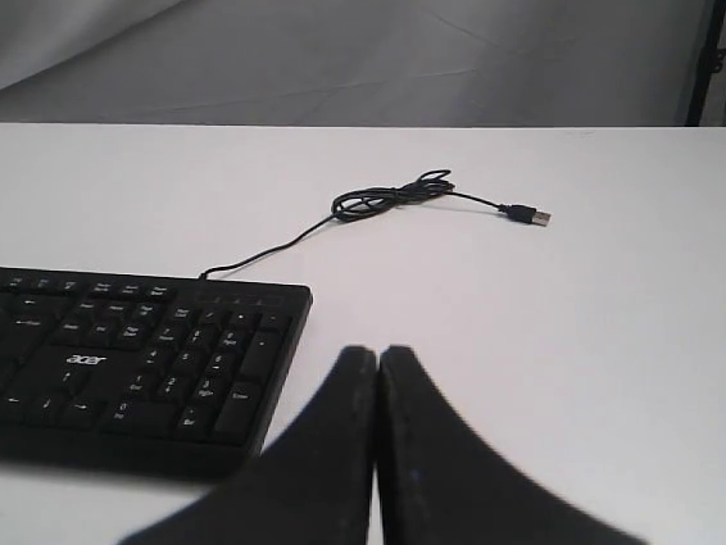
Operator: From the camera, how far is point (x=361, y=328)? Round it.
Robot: Around 0.42 meters
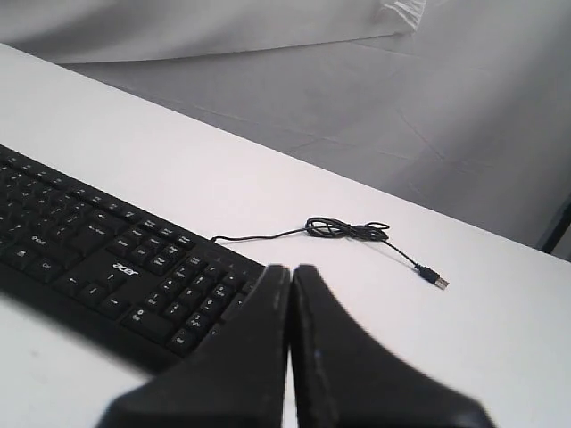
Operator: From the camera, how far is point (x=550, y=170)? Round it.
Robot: Around 1.09 meters
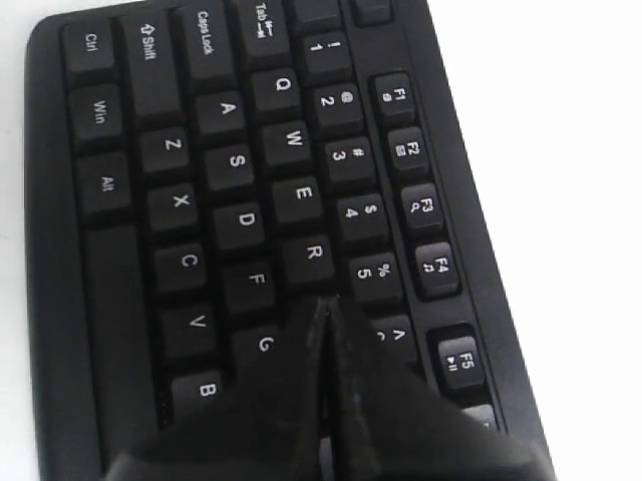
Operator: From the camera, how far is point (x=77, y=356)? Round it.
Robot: Around 0.15 meters
